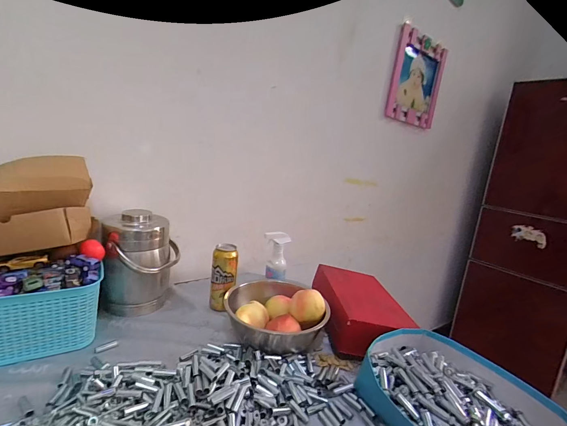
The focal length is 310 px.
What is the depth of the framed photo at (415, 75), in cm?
140.3
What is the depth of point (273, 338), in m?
0.659
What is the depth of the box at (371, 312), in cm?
81.8
